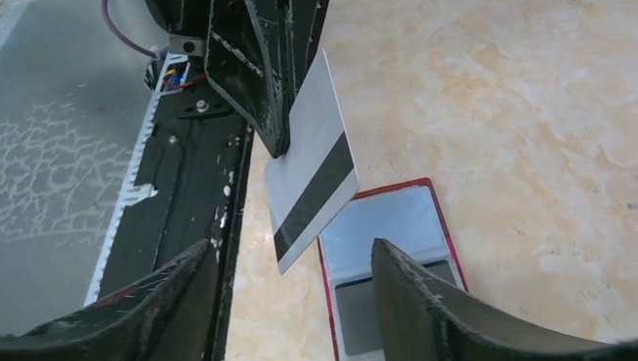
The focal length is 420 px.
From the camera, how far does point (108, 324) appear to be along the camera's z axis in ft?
0.240

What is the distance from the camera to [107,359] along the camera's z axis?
0.060m

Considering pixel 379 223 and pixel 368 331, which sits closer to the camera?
pixel 368 331

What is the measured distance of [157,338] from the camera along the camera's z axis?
81mm

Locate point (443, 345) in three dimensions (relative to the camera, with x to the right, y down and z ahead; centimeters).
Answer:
(2.2, 2.9, 7.4)

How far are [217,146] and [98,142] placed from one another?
0.160 metres

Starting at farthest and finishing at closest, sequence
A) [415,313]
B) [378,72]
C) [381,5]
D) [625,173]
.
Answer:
[381,5] → [378,72] → [625,173] → [415,313]

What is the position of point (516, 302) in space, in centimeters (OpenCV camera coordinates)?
(13.8, 8.5, 29.3)

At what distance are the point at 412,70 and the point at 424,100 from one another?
45 mm

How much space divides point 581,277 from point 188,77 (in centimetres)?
45.0

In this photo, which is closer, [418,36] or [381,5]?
[418,36]

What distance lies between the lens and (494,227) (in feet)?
1.071

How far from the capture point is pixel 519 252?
31.1cm

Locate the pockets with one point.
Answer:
[388, 238]

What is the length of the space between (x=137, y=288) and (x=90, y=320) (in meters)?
0.020

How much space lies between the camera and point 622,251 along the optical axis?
295 mm

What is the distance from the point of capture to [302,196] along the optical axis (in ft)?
0.523

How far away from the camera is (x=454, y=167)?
364 mm
